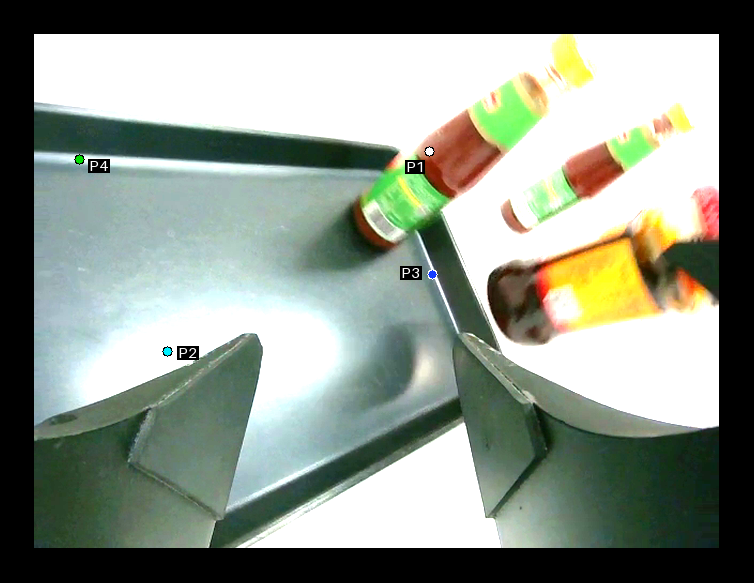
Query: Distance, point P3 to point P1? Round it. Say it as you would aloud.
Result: Thirteen centimetres.
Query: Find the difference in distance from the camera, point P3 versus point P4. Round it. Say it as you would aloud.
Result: Fourteen centimetres.
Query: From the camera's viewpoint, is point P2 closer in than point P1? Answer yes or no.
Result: Yes.
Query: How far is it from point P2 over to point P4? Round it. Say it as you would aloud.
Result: Twelve centimetres.
